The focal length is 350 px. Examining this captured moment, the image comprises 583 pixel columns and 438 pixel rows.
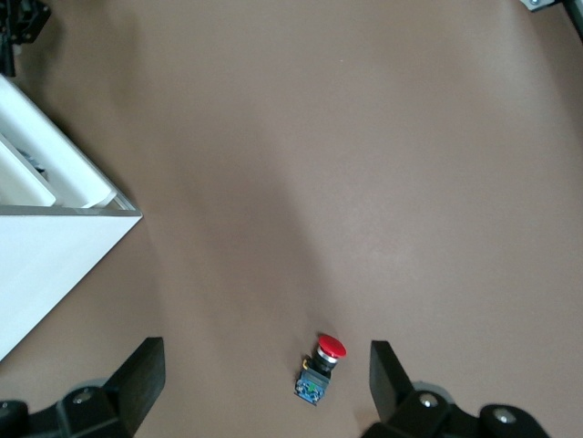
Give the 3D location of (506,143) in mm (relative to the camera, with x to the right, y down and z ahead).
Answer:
(265, -96, 437)

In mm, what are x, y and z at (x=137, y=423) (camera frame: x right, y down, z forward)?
(-56, 73, 125)

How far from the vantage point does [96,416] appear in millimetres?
98

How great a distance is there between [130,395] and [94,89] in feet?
1.603

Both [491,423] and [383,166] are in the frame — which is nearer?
[491,423]

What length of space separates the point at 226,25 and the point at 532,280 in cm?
51.3

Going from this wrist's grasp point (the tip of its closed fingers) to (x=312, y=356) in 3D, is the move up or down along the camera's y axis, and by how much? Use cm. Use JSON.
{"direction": "down", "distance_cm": 11.7}

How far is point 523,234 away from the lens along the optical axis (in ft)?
1.430

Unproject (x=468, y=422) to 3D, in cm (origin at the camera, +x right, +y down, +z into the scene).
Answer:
(5.0, 5.8, 10.1)

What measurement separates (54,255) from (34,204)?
2.78 inches

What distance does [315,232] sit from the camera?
0.458 m

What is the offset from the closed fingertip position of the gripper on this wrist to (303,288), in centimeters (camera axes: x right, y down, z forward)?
(2.4, 2.9, 29.6)

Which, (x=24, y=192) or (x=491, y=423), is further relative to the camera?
(x=24, y=192)

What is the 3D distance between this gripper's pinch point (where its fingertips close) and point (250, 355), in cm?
32.9

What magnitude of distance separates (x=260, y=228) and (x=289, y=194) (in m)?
0.058

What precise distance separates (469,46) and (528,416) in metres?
0.466

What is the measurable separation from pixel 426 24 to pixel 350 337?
412 mm

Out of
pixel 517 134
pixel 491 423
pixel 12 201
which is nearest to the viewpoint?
pixel 491 423

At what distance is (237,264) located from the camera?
0.468 meters

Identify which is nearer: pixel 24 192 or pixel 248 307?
pixel 24 192

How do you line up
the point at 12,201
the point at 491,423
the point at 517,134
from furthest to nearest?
the point at 517,134, the point at 12,201, the point at 491,423

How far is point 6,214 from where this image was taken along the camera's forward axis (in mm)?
263

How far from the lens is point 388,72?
17.67 inches

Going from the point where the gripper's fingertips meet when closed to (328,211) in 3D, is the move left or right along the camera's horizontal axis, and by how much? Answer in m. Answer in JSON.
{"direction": "right", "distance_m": 0.056}

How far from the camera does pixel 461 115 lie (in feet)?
1.449

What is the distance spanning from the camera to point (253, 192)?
46.5 cm

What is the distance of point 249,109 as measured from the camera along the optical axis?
18.30 inches
